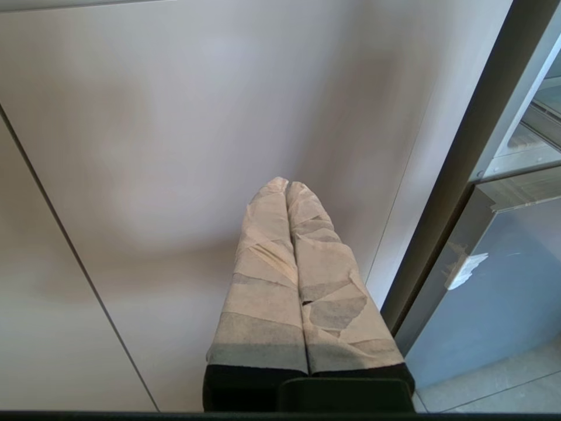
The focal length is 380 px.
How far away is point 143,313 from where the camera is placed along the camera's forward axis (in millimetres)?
585

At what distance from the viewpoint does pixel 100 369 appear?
25.89 inches

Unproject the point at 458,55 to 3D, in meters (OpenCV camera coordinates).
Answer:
(0.203, -0.178, 0.458)

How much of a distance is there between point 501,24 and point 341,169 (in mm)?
237

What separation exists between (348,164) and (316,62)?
15.8 cm

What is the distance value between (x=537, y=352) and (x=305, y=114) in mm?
1258

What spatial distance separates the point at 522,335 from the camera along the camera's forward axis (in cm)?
108.3

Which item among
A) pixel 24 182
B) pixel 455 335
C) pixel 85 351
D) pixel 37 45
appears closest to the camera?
pixel 37 45

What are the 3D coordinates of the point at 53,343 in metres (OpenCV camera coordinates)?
(-0.350, 0.204, 0.559)

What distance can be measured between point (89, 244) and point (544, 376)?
1.352 metres

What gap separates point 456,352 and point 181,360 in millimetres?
696

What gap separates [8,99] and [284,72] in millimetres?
255

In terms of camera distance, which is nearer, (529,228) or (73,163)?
(73,163)

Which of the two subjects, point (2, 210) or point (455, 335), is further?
point (455, 335)

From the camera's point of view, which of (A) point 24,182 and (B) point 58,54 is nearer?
(B) point 58,54

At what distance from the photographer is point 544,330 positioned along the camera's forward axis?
113.4cm

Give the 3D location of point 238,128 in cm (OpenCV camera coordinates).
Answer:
(-4.7, -9.1, 41.9)

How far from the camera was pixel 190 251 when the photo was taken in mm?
525

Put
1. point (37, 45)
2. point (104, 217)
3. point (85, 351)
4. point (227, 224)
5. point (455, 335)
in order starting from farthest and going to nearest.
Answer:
1. point (455, 335)
2. point (85, 351)
3. point (227, 224)
4. point (104, 217)
5. point (37, 45)

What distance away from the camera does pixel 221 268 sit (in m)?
0.572

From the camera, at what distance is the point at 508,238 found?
635mm

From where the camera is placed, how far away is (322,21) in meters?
0.372

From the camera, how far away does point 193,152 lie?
0.419 meters
